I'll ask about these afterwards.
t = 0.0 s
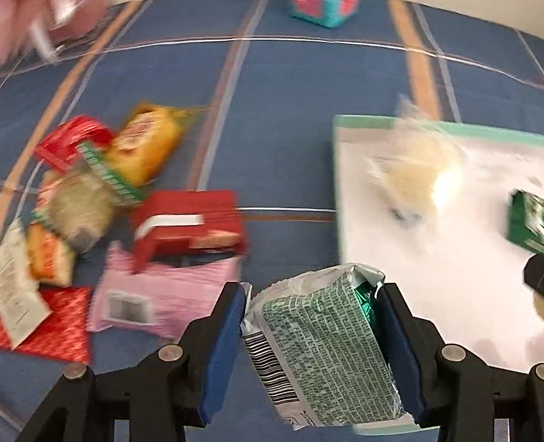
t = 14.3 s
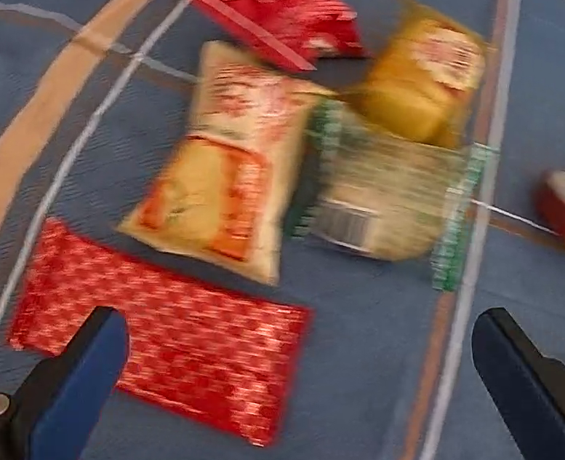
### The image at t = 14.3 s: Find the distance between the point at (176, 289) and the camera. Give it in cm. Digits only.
17.9

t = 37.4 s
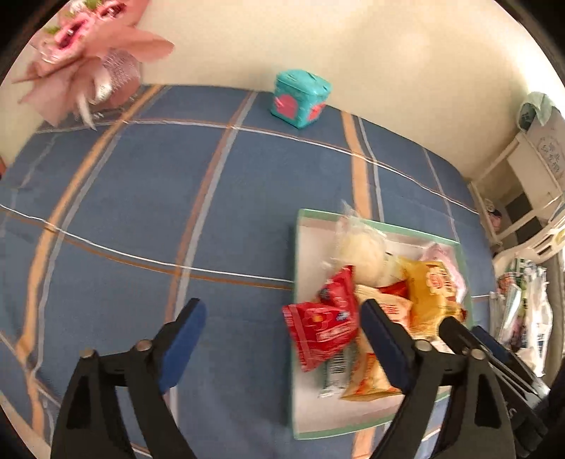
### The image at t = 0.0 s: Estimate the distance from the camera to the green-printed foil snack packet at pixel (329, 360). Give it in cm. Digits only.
10.0

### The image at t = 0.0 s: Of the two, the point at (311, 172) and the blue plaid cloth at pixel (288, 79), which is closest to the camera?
point at (311, 172)

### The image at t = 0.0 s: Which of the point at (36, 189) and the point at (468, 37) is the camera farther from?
point at (468, 37)

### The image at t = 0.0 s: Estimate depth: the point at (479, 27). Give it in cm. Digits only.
38.1

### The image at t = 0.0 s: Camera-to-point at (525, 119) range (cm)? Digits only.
28.7

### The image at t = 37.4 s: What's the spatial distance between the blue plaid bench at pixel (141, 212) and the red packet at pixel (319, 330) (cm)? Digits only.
23.0

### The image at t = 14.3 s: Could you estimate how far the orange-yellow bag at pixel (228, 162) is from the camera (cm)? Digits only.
17.5

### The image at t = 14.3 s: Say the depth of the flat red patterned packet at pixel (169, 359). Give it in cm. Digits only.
17.0

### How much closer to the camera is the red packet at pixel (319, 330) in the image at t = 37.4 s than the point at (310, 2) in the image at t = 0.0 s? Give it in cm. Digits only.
19.1

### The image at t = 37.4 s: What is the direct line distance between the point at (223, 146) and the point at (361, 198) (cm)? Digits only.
21.4

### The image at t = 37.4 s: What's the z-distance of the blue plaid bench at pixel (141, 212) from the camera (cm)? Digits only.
21.7

